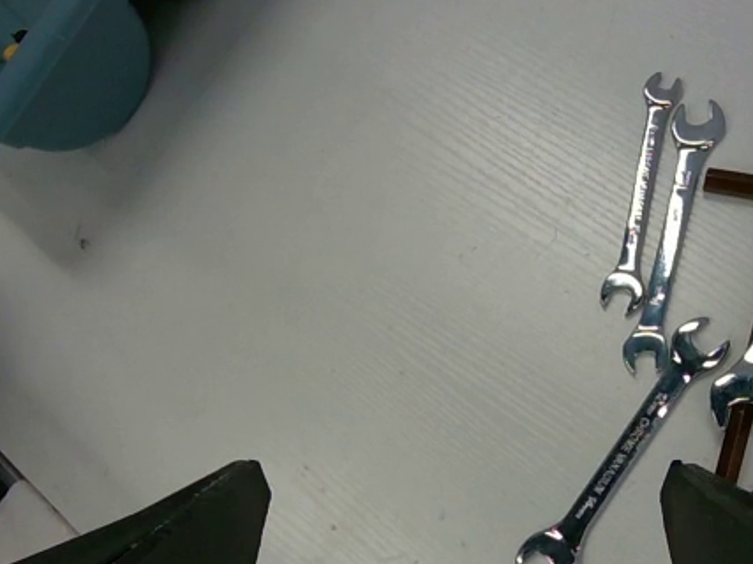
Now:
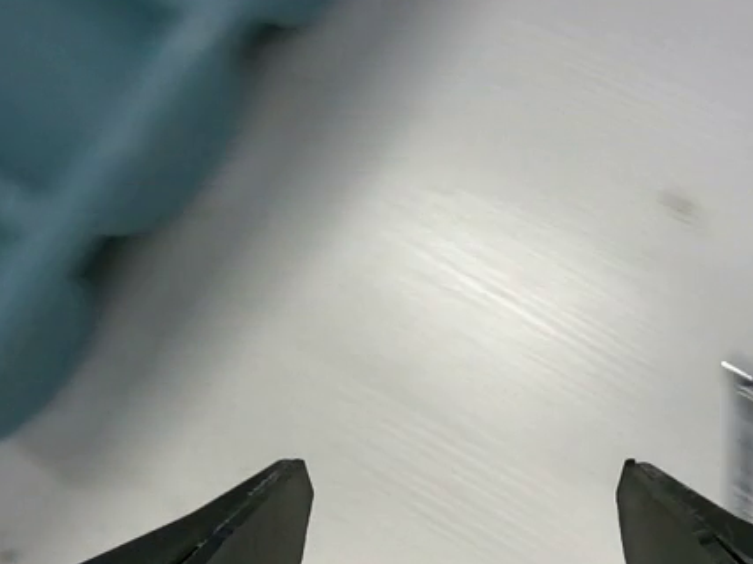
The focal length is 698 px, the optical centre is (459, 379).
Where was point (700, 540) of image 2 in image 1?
on the gripper
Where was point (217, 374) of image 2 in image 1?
[239, 101]
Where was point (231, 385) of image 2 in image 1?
[248, 109]
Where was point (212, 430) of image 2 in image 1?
[231, 144]
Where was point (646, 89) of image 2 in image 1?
out of view
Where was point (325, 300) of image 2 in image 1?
[324, 40]
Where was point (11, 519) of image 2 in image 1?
[85, 214]
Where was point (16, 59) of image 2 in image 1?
out of view
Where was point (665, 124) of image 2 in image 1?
out of view
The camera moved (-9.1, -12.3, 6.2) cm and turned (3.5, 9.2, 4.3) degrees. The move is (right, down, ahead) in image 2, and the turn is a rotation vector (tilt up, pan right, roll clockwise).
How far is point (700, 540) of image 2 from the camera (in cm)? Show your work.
Match in image 1: it moves with the camera, so can't triangulate
Depth ≈ 9.6 cm
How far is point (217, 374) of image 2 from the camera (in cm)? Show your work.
Match in image 1: (239, 101)
Lens distortion: small
Without the rotation = (239, 101) rotated by (-3.5, -9.2, -4.3) degrees = (94, 154)
Disparity in y = 154 - 374 = -220 px
Pixels from centre = 154 - 379 = -225 px
Depth = (focal length * move down - pixels from centre * move ahead) / disparity = (698 * (-12.3) - (-225) * 6.2) / (-220) = (-8585.4 - (-1395)) / (-220) = -7190.4 / (-220) = 32.7 cm
